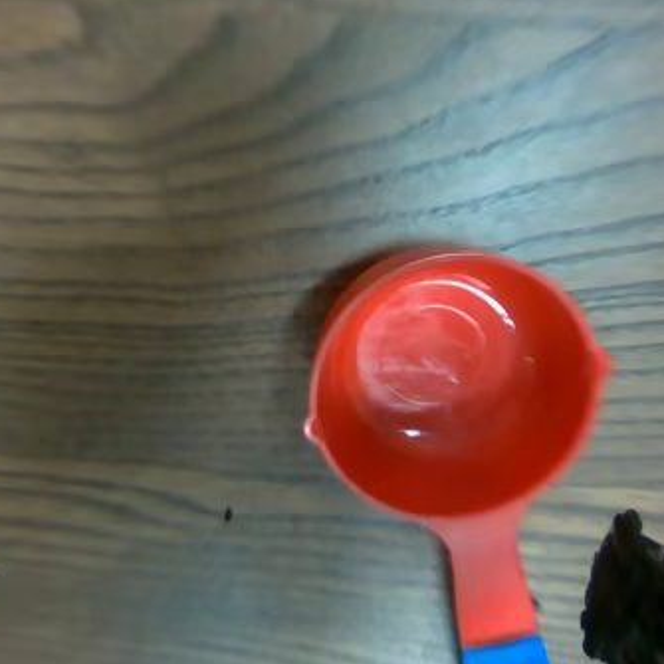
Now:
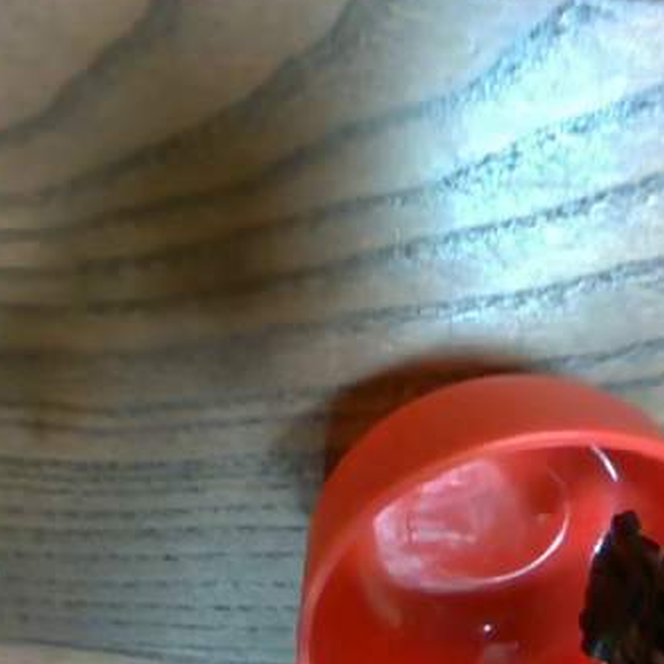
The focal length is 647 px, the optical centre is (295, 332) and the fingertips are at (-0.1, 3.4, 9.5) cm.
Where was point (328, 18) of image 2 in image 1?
[325, 35]
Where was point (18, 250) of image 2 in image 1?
[127, 181]
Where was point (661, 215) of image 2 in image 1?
[536, 155]
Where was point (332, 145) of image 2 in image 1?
[330, 112]
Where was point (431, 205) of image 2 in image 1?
[391, 150]
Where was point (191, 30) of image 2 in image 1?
[242, 43]
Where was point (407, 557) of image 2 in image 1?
[379, 385]
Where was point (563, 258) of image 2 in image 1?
[476, 183]
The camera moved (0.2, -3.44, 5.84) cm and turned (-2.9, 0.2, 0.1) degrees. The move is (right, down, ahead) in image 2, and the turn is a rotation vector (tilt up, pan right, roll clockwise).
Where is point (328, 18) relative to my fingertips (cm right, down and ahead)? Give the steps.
Same point in image 1: (325, 35)
Lens distortion: small
Corrected for the turn = (325, 35) rotated by (2.9, -0.2, -0.1) degrees = (323, -6)
Parallax in y = -6 - 18 = -24 px
Pixels from centre = -6 - 332 = -338 px
Depth = (focal length × move down - pixels from centre × move ahead) / parallax = (647 × (-3.44) - (-338) × 5.84) / (-24) = (-2225.68 - (-1973.92)) / (-24) = -251.76 / (-24) = 10.5 cm
Right of the camera = (x - centre x) × depth / focal length = (328 - 295) × 10.5 / 647 = 0.5 cm
Down from the camera = (y - centre y) × depth / focal length = (18 - 332) × 10.5 / 647 = -5.1 cm
From the fingertips = (right, down, depth) - fingertips = (0.5, -5.1, 10.5) - (-0.1, 3.4, 9.5) = (0.6, -8.5, 1.0) cm
Would the fingertips close on that exact spot? no
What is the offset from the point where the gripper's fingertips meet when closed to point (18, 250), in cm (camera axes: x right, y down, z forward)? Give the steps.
Same point in image 1: (127, 181)
Lens distortion: small
Corrected for the turn = (127, 181) rotated by (2.9, -0.2, -0.1) degrees = (122, 146)
Parallax in x = 122 - 18 = 104 px
Pixels from centre = 122 - 295 = -173 px
Depth = (focal length × move right - pixels from centre × move ahead) / parallax = (647 × 0.2 - (-173) × 5.84) / 104 = (129.4 - (-1010.32)) / 104 = 1139.72 / 104 = 11.0 cm
Right of the camera = (x - centre x) × depth / focal length = (18 - 295) × 11.0 / 647 = -4.7 cm
Down from the camera = (y - centre y) × depth / focal length = (250 - 332) × 11.0 / 647 = -1.4 cm
From the fingertips = (right, down, depth) - fingertips = (-4.7, -1.4, 11.0) - (-0.1, 3.4, 9.5) = (-4.6, -4.8, 1.5) cm
Would the fingertips close on that exact spot? no
